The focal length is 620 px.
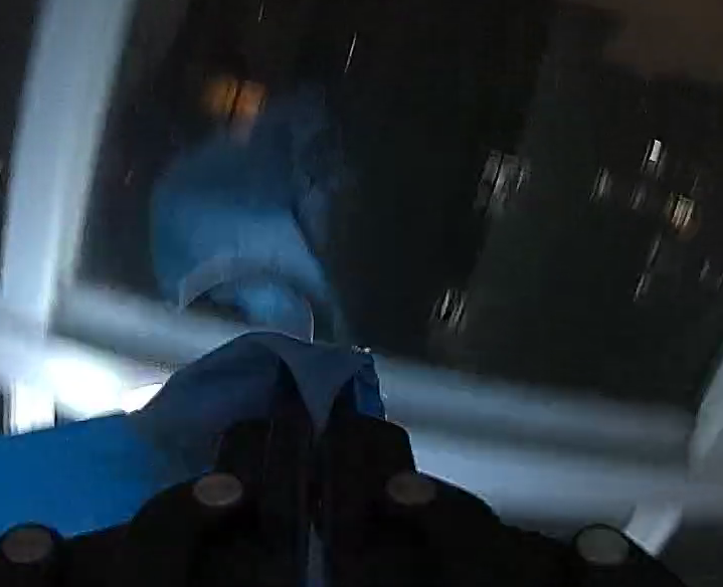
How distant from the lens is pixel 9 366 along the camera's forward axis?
62.7cm

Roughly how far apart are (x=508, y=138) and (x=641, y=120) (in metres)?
0.167

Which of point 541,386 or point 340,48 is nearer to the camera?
point 340,48

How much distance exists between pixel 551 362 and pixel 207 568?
72.8 cm

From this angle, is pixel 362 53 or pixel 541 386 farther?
pixel 541 386

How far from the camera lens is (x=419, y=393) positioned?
73.3 centimetres

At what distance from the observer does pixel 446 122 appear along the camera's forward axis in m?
0.618

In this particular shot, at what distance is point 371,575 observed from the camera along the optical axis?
78 millimetres

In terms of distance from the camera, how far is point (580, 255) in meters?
0.699

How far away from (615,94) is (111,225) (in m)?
0.573

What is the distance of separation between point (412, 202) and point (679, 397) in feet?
1.659

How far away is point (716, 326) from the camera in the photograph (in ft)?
2.514

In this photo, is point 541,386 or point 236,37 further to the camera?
point 541,386

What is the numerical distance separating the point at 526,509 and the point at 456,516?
74.1cm

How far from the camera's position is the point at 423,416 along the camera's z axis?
0.720 m

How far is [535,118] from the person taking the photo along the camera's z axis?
62.5cm

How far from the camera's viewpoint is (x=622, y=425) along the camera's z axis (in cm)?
79.6

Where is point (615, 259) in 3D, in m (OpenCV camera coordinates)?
(0.308, -0.033, 0.707)

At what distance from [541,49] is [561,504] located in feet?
1.835

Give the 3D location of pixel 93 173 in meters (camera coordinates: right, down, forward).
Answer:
(-0.282, -0.121, 0.599)

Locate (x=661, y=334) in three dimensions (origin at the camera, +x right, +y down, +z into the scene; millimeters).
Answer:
(399, 65, 760)
